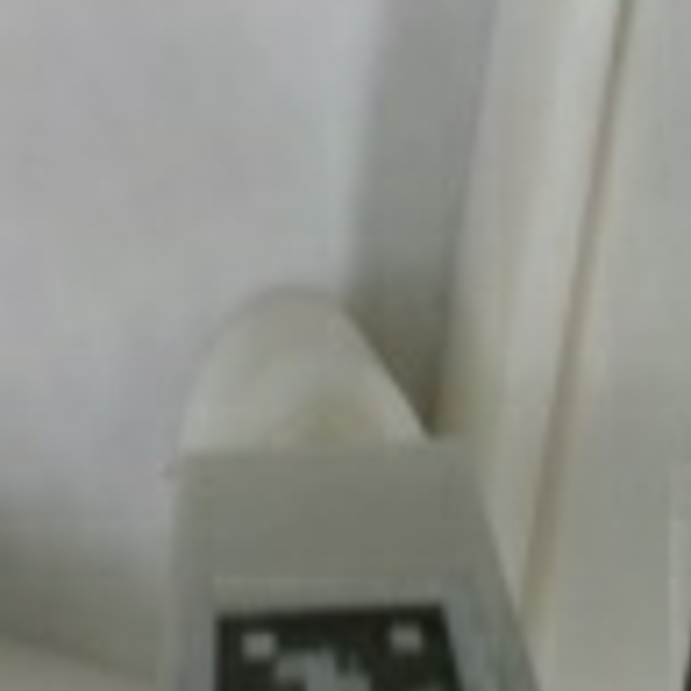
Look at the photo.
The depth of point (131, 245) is 15.3 centimetres.
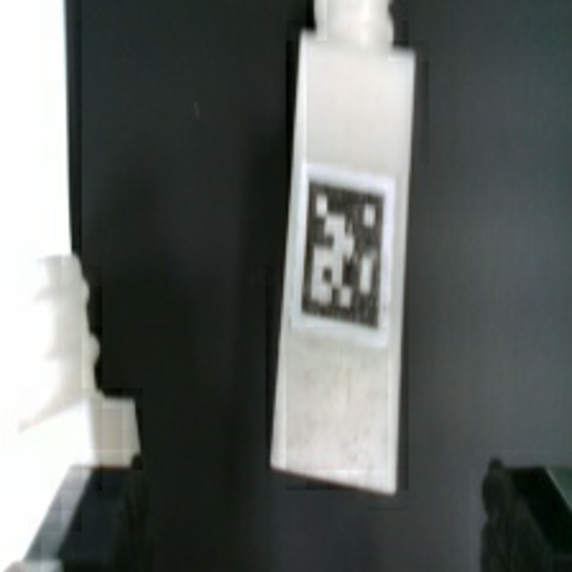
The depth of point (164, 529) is 12.3 centimetres.
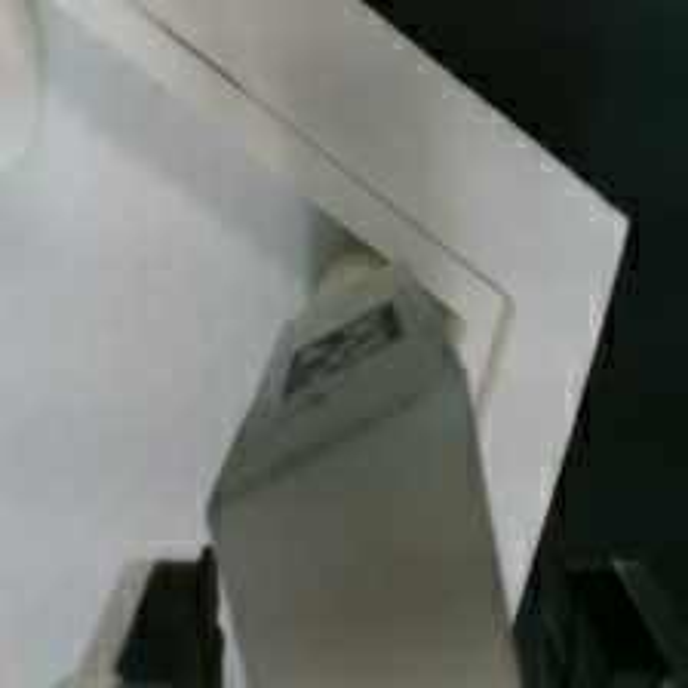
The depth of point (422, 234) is 11.3 centimetres.
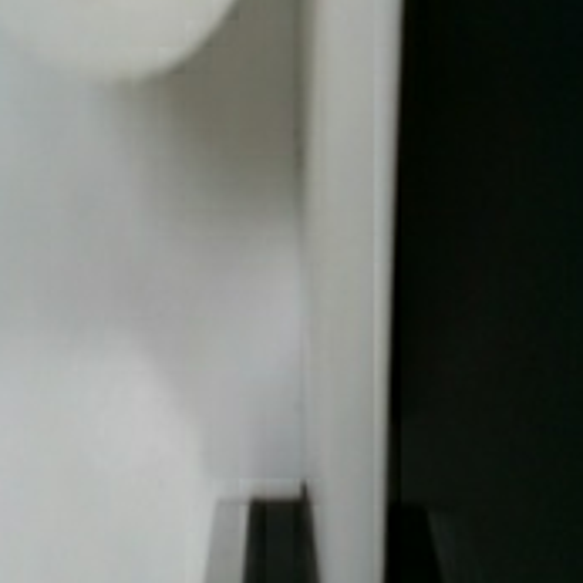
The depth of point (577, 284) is 9.7 centimetres.
